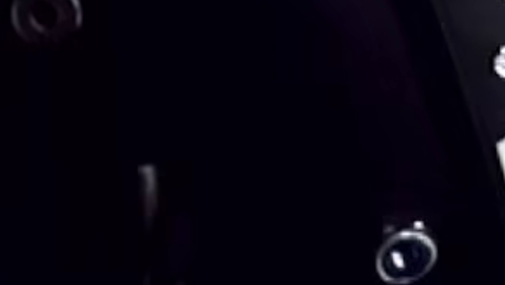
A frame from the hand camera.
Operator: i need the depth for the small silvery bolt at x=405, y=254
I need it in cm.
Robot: 18.2 centimeters
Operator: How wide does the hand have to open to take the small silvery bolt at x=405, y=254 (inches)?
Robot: 0.7 inches
